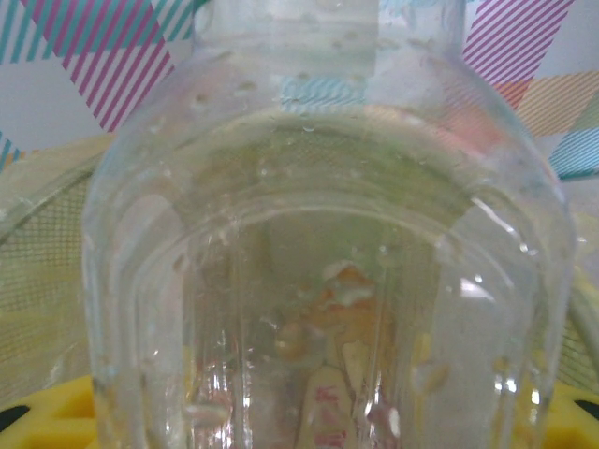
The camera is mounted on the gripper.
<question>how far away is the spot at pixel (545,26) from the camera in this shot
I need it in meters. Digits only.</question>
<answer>0.331</answer>
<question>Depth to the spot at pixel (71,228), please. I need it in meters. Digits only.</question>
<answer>0.185</answer>
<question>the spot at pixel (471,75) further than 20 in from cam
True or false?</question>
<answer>False.</answer>
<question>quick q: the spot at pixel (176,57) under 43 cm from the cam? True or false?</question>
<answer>True.</answer>
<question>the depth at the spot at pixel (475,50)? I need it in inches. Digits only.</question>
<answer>13.4</answer>
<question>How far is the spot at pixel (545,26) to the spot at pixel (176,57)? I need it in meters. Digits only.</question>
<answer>0.330</answer>
